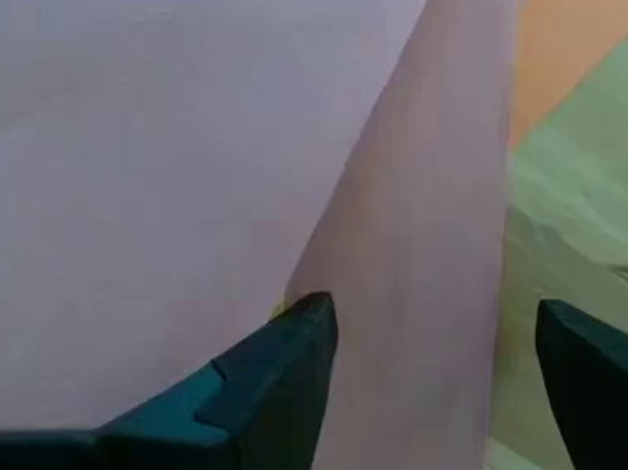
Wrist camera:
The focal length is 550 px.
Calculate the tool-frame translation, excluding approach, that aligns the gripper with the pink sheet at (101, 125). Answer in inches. left: 2.5 in / up: 1.5 in
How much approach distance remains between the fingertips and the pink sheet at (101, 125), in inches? 0.2 in
